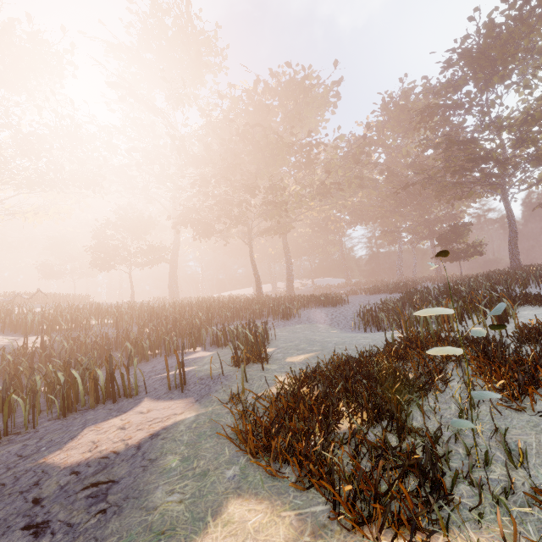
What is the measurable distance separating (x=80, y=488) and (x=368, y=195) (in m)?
53.6

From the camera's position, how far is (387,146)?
4881cm

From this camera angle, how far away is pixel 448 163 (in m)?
29.3

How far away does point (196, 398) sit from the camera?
6.31 m

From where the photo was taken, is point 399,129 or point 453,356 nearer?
point 453,356

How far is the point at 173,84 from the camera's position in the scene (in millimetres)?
38219

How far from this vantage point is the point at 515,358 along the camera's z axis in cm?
510

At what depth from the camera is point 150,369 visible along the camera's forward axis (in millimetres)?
10234

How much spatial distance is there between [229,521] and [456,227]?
1694 inches

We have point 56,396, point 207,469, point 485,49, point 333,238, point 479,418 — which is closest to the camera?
point 207,469

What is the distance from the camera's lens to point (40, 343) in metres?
13.2

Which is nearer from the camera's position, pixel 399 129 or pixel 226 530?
pixel 226 530

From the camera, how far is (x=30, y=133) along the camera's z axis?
23281 mm

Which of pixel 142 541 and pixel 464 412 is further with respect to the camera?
pixel 464 412

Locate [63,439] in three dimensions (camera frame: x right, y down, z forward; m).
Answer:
(-3.96, 3.22, 5.18)

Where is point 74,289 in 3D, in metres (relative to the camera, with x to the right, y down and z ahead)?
(-36.17, 3.36, 50.00)

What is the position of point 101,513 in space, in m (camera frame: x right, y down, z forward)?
(-1.91, 2.73, 3.04)

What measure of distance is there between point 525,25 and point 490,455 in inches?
1544

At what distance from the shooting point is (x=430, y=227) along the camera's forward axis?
5175 centimetres

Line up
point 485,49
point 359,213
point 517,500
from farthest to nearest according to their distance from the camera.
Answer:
point 359,213, point 485,49, point 517,500

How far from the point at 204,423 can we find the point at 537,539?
4.37 m

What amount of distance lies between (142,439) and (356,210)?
55889mm

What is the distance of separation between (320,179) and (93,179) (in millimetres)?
28832
